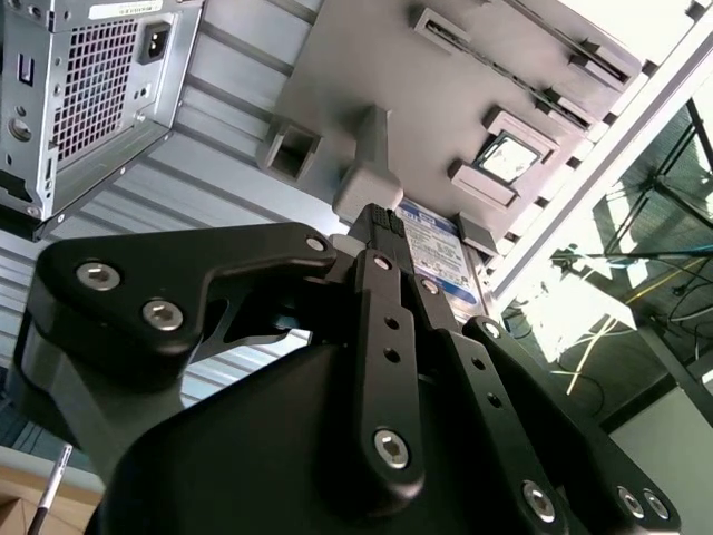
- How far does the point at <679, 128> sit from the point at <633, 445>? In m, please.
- 1.25 m
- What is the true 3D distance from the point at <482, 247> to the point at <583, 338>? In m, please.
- 1.38 m
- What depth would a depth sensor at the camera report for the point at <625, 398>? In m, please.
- 1.72 m
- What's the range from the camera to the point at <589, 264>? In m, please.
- 1.34 m
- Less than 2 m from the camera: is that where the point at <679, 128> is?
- yes
